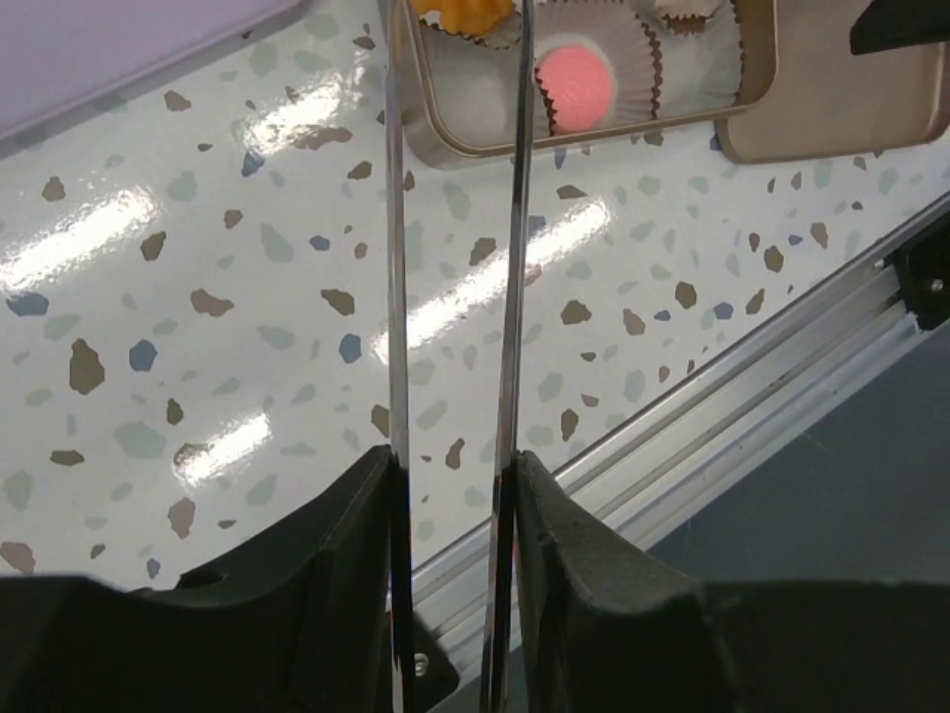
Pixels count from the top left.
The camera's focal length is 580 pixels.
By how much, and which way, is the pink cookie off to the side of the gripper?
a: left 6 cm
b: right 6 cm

b

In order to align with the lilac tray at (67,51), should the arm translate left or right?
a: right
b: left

b

